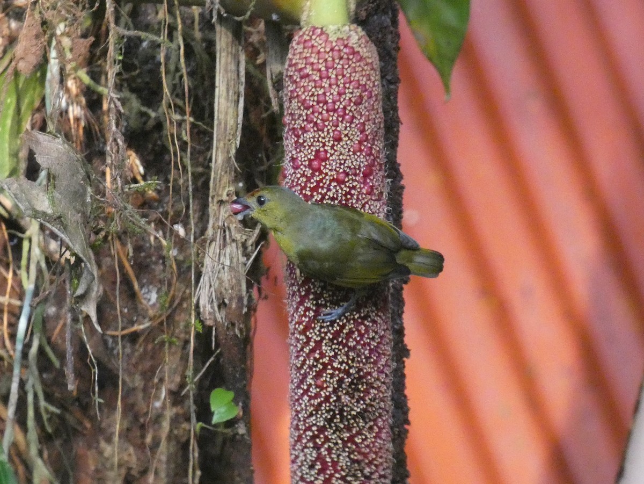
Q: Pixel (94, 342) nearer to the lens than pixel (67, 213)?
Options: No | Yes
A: No
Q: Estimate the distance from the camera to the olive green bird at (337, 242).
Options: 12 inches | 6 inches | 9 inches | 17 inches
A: 17 inches
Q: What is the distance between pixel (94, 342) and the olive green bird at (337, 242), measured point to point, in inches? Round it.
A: 6 inches
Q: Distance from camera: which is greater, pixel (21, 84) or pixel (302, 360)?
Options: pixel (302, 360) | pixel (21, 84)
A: pixel (21, 84)
